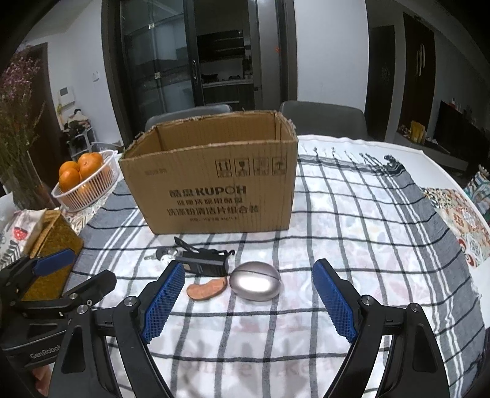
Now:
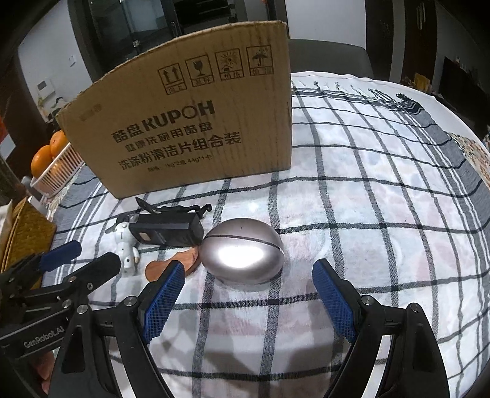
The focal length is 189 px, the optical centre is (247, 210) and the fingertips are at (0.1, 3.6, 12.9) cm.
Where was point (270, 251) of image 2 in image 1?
[273, 281]
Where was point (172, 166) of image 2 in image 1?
[208, 220]
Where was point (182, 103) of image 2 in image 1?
[227, 184]
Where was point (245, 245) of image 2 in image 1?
[257, 277]
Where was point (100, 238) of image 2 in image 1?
[139, 263]
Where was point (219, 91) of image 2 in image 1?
[251, 181]
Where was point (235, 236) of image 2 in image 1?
[251, 271]
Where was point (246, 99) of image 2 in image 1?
[267, 188]
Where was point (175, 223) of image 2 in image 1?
[212, 260]
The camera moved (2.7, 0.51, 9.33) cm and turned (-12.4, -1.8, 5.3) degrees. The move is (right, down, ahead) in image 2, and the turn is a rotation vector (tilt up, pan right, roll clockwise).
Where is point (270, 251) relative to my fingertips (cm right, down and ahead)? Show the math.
Match in image 1: (273, 281)
Lens distortion: too large to triangulate
Depth by eye: about 12.3 cm
Right of the camera = (x - centre x) * depth / focal length = (270 - 247) * 12.3 / 189 = 1.5 cm
Down from the camera = (y - centre y) * depth / focal length = (251 - 210) * 12.3 / 189 = 2.7 cm
Offset = (right, down, depth) - fingertips = (1.5, 2.7, 12.3) - (0.1, 3.6, 12.9) = (1.4, -0.9, -0.6) cm
Between the fingers? maybe
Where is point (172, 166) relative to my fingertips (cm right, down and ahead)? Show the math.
Match in image 1: (208, 220)
Lens distortion: too large to triangulate
Depth by eye: about 17.9 cm
Right of the camera: about -7.7 cm
Down from the camera: about -4.6 cm
Offset = (right, down, depth) - fingertips = (-7.7, -4.6, 17.9) - (0.1, 3.6, 12.9) = (-7.8, -8.2, 5.0) cm
Between the fingers? no
